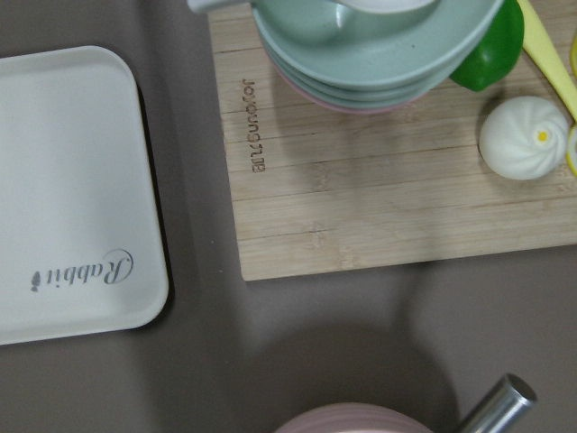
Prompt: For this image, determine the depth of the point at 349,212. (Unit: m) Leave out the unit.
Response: 0.325

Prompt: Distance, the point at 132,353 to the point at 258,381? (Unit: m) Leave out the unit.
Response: 0.108

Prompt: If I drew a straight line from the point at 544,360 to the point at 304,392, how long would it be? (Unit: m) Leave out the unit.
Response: 0.204

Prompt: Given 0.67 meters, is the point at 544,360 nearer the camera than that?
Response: Yes

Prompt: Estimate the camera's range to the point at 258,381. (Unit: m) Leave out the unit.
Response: 0.353

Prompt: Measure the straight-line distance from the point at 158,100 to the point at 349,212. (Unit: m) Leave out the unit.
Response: 0.177

